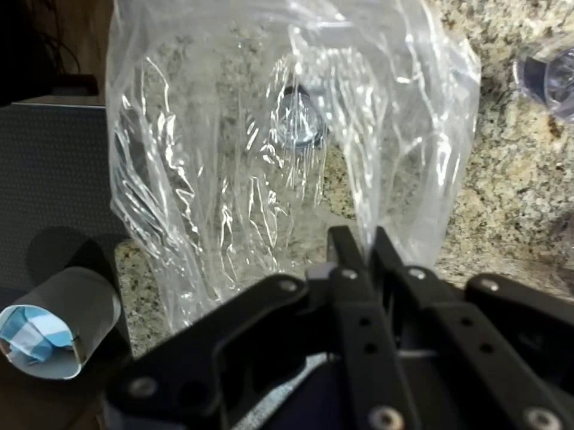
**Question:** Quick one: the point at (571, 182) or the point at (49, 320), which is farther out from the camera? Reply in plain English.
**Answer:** For the point at (49, 320) versus the point at (571, 182), the deeper object is the point at (49, 320).

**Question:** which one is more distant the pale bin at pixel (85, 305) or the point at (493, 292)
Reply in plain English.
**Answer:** Of the pale bin at pixel (85, 305) and the point at (493, 292), the camera is farther from the pale bin at pixel (85, 305).

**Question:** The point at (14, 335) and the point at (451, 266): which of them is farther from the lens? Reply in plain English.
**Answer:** Of the two, the point at (14, 335) and the point at (451, 266), the farther is the point at (14, 335).

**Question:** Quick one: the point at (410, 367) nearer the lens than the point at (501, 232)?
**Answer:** Yep.

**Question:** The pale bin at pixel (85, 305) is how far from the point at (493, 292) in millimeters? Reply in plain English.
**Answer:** Straight-line distance, the point at (493, 292) to the pale bin at pixel (85, 305): 1854mm.

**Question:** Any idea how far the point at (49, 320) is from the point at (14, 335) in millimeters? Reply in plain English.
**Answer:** distance from the point at (49, 320) to the point at (14, 335) is roughly 179mm

